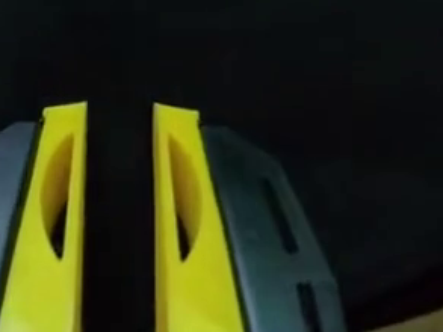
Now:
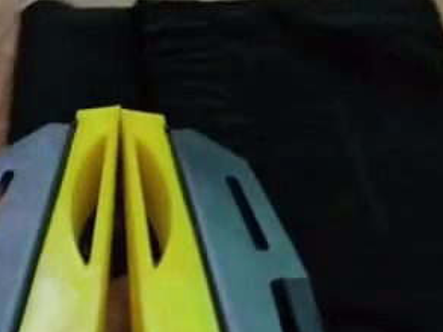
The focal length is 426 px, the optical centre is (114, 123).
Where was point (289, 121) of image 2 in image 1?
[327, 3]
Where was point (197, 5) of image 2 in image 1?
out of view
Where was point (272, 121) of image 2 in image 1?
[306, 5]
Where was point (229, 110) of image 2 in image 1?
out of view
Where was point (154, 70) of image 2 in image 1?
out of view
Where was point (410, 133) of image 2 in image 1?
out of view
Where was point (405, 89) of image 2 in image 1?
out of view
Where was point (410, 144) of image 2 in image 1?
out of view
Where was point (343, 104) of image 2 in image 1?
out of view
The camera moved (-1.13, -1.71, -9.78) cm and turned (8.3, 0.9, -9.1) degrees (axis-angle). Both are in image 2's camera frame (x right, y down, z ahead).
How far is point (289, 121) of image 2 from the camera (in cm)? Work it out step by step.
In image 1: (327, 3)
Lens distortion: too large to triangulate
Estimated depth ≈ 36.7 cm
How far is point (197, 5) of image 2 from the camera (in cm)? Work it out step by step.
In image 1: out of view, so can't triangulate
Estimated depth ≈ 43.6 cm
